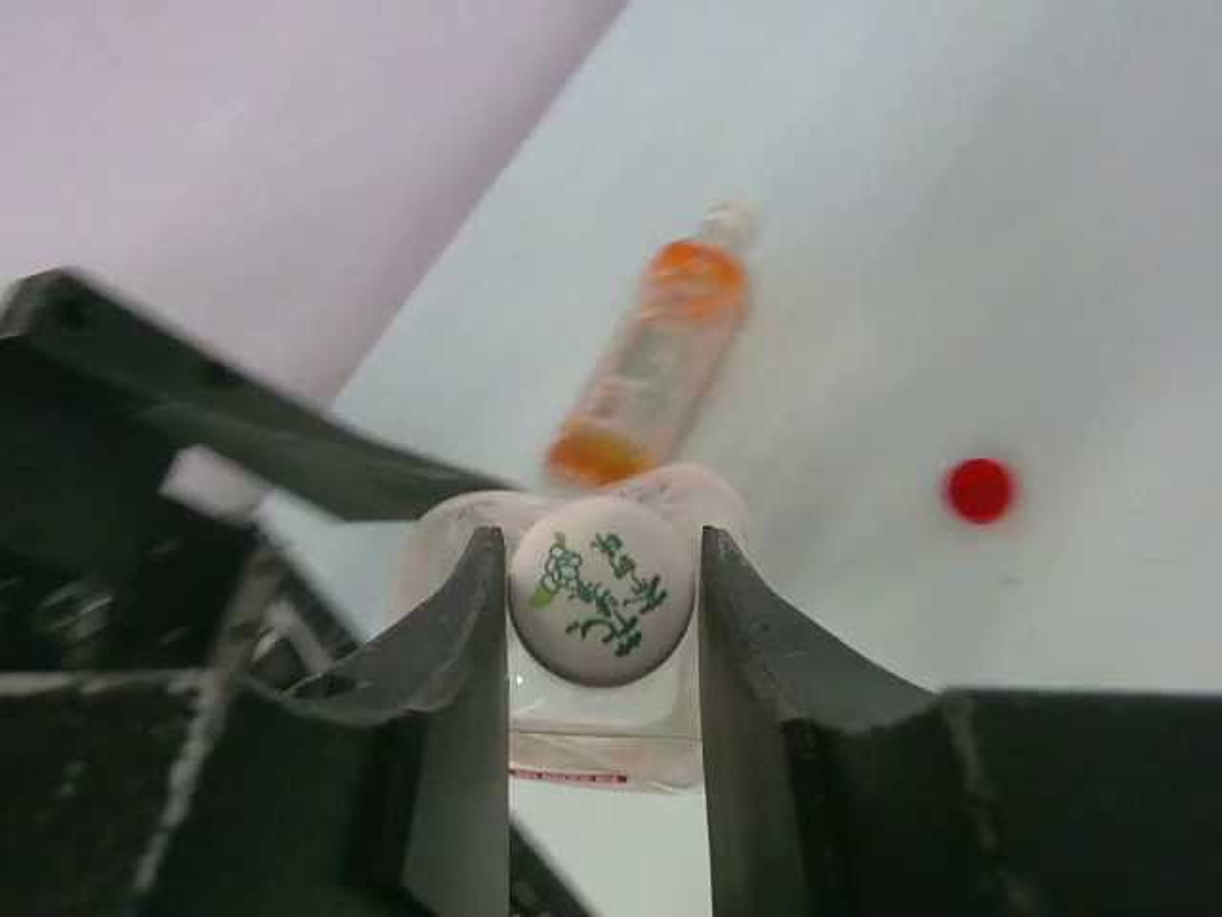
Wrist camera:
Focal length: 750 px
Suppose the orange bottle at (631, 415) and the white cap at (600, 572) traded spots. Would the orange bottle at (631, 415) then be nearer the camera than the white cap at (600, 572)?
Answer:
Yes
Someone says the white cap at (600, 572) is farther from the camera than the orange bottle at (631, 415). Are they right?
Answer:
No
Discarding the one that sits lower in the picture, which of the orange bottle at (631, 415) or the white cap at (600, 572) is kept?
Answer:
The orange bottle
